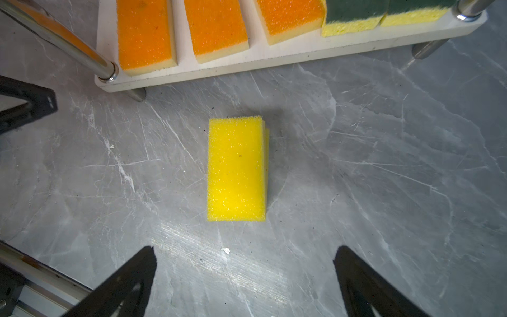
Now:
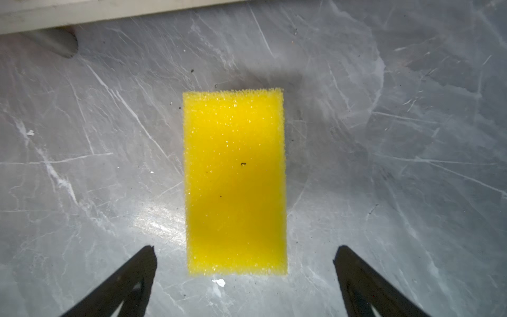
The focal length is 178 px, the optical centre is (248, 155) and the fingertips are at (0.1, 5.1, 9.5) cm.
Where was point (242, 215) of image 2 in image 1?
[239, 185]
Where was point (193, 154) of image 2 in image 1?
[213, 150]
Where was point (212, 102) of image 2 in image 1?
[223, 123]
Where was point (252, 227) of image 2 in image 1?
[244, 192]
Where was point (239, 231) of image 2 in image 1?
[237, 195]
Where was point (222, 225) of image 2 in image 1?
[227, 191]
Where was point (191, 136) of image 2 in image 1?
[212, 141]
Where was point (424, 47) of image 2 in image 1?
[361, 90]
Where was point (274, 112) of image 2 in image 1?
[257, 128]
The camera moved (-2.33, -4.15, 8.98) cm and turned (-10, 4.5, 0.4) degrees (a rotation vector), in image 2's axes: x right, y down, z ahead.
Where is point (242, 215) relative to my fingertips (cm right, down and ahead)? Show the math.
In image 1: (239, 185)
Lens distortion: small
Without the rotation = (239, 185) rotated by (10, -4.5, -0.4) degrees = (225, 154)
Parallax in y = 154 − 215 = -61 px
Pixels from centre = 154 − 155 = -1 px
Depth = (focal length × move down − pixels from centre × move ahead) ÷ parallax = (178 × (-4.15) − (-1) × 8.98) ÷ (-61) = (-738.7 − (-8.98)) ÷ (-61) = -729.72 ÷ (-61) = 12.0 cm
Right of the camera ≈ -0.4 cm
Down from the camera ≈ 3.8 cm
From the fingertips = (right, down, depth) − fingertips = (-0.4, 3.8, 12.0) − (0.1, 5.1, 9.5) = (-0.5, -1.3, 2.5) cm
Between the fingers? no
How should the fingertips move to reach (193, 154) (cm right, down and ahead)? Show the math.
In image 1: (213, 150)
Lens distortion: small
Without the rotation = (213, 150) rotated by (10, -4.5, -0.4) degrees = (197, 118)
Parallax in y = 118 − 154 = -36 px
Pixels from centre = 118 − 155 = -37 px
Depth = (focal length × move down − pixels from centre × move ahead) ÷ parallax = (178 × (-4.15) − (-37) × 8.98) ÷ (-36) = (-738.7 − (-332.26)) ÷ (-36) = -406.44 ÷ (-36) = 11.3 cm
Right of the camera = (x − centre x) × depth ÷ focal length = (193 − 248) × 11.3 ÷ 178 = -3.5 cm
Down from the camera = (y − centre y) × depth ÷ focal length = (154 − 155) × 11.3 ÷ 178 = -0.1 cm
From the fingertips = (right, down, depth) − fingertips = (-3.5, -0.1, 11.3) − (0.1, 5.1, 9.5) = (-3.6, -5.2, 1.8) cm
Between the fingers? no
